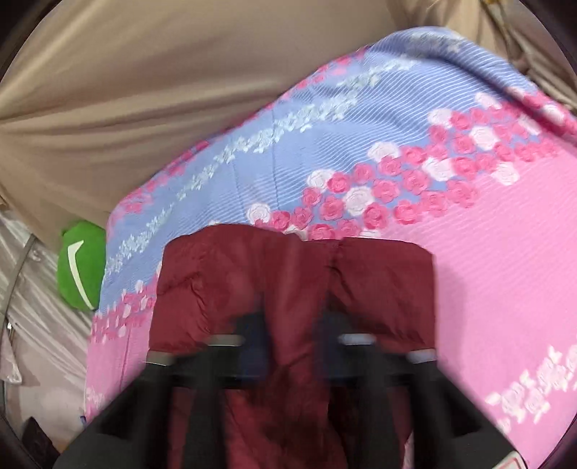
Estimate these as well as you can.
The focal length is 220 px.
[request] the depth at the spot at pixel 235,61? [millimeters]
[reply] It's roughly 306 millimetres from the lens.
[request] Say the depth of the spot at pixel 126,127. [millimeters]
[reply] That's 346 millimetres.
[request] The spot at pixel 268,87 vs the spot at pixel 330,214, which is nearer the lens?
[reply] The spot at pixel 330,214, by the look of it.
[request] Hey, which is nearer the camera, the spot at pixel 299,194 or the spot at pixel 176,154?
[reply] The nearer one is the spot at pixel 299,194.
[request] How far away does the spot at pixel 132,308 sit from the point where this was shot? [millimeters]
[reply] 439 millimetres or so.
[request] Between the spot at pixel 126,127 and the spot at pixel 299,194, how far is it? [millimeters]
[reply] They're about 426 millimetres apart.
